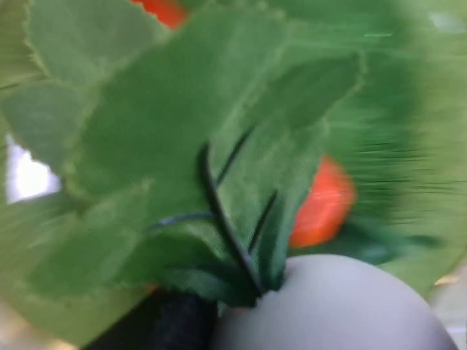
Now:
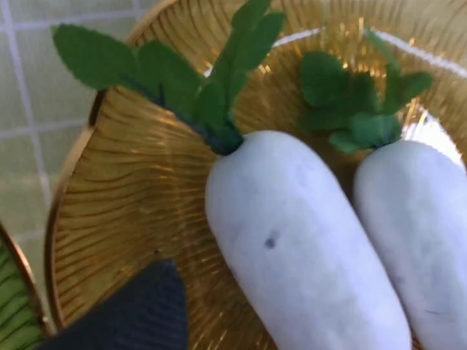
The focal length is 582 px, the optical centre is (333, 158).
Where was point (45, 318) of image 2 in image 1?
out of view
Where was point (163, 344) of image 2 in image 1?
on the gripper
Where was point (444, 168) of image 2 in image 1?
out of view
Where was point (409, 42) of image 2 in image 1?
out of view
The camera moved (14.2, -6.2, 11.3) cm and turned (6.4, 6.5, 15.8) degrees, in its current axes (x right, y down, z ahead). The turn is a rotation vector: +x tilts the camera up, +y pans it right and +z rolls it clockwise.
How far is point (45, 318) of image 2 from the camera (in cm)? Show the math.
Match in image 1: out of view, so can't triangulate
Depth by eye ≈ 19.0 cm
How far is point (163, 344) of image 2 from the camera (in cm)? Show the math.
Match in image 1: it moves with the camera, so can't triangulate
Depth by eye ≈ 10.4 cm
